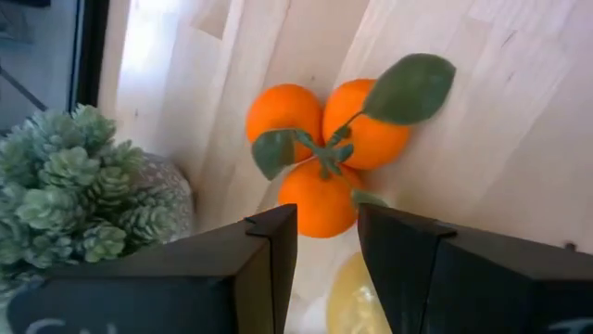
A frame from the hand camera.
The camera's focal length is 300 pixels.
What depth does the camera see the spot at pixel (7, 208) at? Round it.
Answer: approximately 15 cm
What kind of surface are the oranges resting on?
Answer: They are on a light wooden surface.
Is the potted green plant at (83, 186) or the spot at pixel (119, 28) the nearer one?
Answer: the potted green plant at (83, 186)
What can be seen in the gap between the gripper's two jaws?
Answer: part of a rounded yellow object
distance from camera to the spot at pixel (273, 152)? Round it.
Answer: approximately 15 cm
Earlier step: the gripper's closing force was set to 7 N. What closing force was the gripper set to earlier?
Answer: 7 N
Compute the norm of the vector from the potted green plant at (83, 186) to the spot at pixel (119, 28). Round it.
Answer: approximately 18 cm
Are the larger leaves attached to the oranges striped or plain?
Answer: Plain
